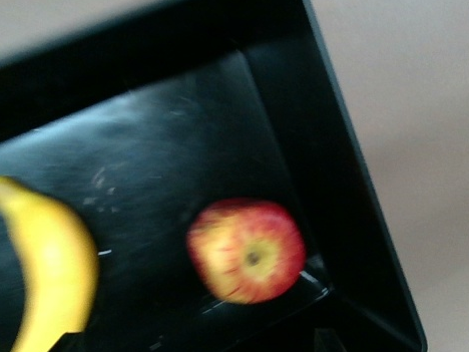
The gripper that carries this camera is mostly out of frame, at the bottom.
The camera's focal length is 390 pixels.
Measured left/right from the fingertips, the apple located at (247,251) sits 2.3 centimeters right.
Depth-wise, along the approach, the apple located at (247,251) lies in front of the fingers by 7.5 centimeters.
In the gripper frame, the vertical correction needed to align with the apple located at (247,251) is 2.0 centimeters up.
